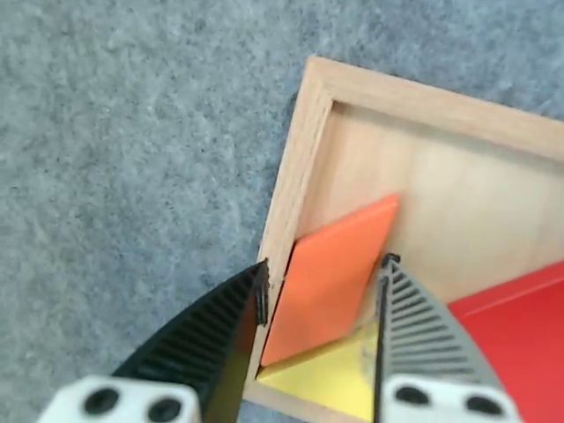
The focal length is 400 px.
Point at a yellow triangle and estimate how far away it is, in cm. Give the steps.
Pixel: (328, 376)
Edge pixels: (265, 367), (367, 373)
Span in the image = √((367 − 265)² + (373 − 367)²) = 102 px
True span ≈ 3.6 cm
Depth = focal length × true span / span in the image = 400 × 3.6 / 102 = 14.1 cm
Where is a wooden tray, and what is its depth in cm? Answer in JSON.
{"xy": [474, 166], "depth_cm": 11.4}
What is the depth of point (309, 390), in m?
0.139
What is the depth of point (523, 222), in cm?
11.6
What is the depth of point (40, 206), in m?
0.152
